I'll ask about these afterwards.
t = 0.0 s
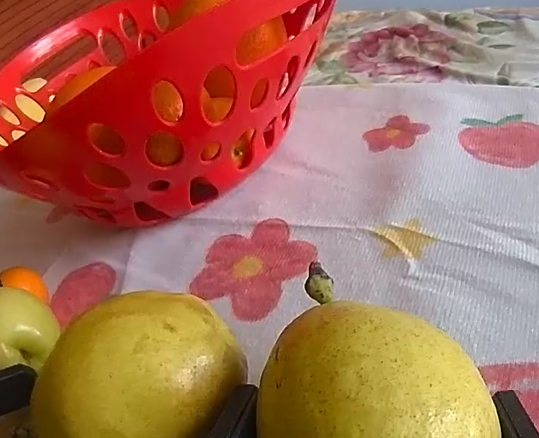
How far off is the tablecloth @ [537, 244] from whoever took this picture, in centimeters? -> 15.7cm
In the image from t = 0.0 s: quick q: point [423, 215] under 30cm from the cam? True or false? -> True
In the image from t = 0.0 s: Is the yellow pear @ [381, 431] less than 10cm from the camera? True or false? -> True
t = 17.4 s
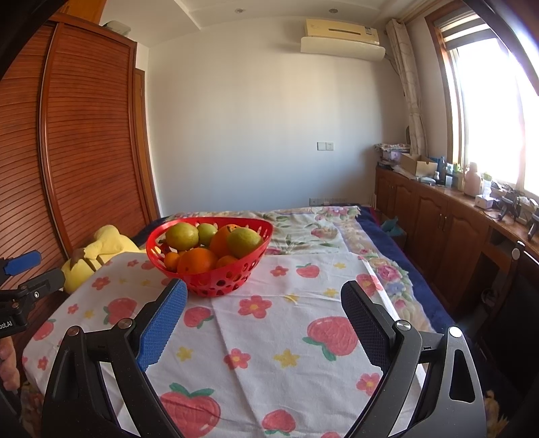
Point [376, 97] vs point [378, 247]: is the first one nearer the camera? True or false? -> False
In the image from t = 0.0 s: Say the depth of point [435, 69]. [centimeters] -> 88.2cm
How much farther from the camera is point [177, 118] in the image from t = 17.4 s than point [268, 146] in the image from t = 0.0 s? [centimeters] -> 169.0cm
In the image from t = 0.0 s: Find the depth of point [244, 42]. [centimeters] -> 16.9cm
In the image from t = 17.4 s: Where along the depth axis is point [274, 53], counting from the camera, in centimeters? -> 160.1cm
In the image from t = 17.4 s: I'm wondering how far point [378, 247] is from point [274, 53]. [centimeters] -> 203.6cm
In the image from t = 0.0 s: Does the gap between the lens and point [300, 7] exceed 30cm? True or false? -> False
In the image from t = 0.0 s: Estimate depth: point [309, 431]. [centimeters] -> 8.2cm
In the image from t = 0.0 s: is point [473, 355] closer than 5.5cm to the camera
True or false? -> False
